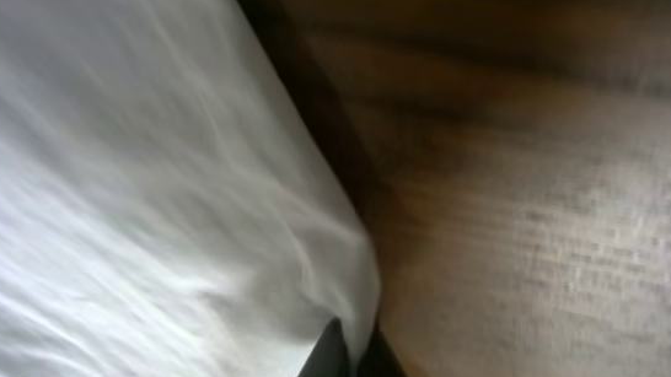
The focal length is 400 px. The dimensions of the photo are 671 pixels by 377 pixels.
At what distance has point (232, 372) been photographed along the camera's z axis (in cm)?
12.2

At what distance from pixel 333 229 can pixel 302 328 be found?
0.035 metres

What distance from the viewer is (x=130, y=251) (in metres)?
0.103

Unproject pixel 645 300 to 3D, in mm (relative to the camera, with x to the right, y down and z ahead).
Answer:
(54, 19, 66)

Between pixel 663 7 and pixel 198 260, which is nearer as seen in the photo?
pixel 663 7

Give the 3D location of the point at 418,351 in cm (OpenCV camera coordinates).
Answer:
(2.0, 3.9, 9.2)

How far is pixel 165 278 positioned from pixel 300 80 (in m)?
0.070

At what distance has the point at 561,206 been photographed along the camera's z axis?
0.202ft

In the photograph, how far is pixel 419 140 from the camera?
6.3cm

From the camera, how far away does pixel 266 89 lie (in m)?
0.066

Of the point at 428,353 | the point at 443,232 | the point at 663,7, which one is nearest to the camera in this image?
the point at 663,7

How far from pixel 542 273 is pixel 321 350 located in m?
0.043

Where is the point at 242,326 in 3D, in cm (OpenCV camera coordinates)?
(-2.5, 3.7, 10.7)

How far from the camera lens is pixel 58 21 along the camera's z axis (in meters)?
0.072

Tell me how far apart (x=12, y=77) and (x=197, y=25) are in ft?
0.156

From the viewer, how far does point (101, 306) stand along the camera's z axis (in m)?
0.124

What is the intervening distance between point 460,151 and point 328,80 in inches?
0.92

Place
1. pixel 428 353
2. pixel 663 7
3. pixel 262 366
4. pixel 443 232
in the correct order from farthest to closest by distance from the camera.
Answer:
1. pixel 262 366
2. pixel 428 353
3. pixel 443 232
4. pixel 663 7

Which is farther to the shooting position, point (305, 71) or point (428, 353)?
point (428, 353)

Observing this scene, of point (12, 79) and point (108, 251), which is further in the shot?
point (108, 251)

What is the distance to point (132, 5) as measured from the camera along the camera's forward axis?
0.216 ft

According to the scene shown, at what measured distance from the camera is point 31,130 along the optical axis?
9.0 centimetres
